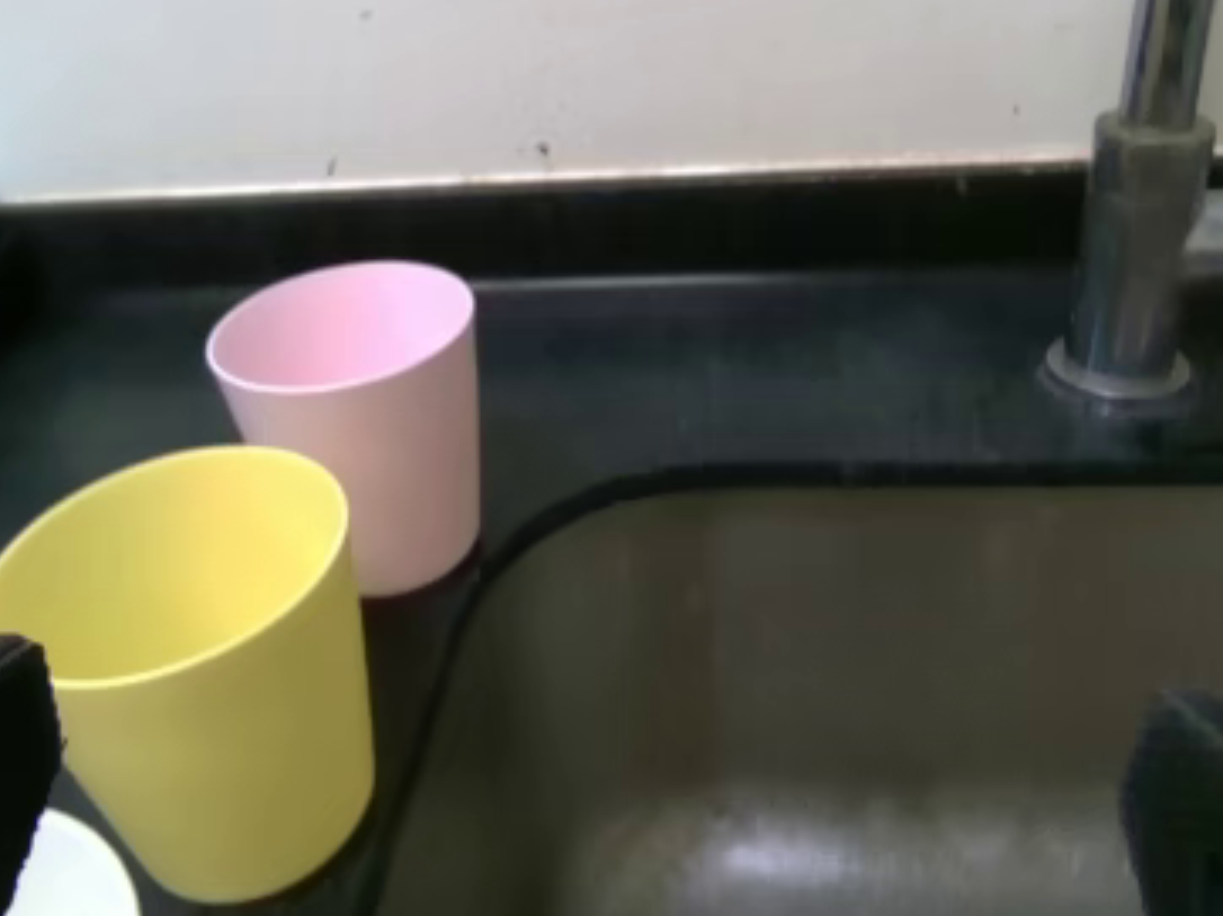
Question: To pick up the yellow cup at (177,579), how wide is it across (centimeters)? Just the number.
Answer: 6.7

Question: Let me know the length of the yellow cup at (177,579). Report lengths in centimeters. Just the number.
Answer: 9.9

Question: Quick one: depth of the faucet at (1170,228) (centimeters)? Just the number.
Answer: 36.9

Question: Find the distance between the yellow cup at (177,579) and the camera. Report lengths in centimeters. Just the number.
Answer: 26.9

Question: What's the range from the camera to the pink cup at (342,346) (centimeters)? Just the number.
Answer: 35.2

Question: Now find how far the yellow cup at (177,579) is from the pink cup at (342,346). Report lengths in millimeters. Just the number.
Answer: 103

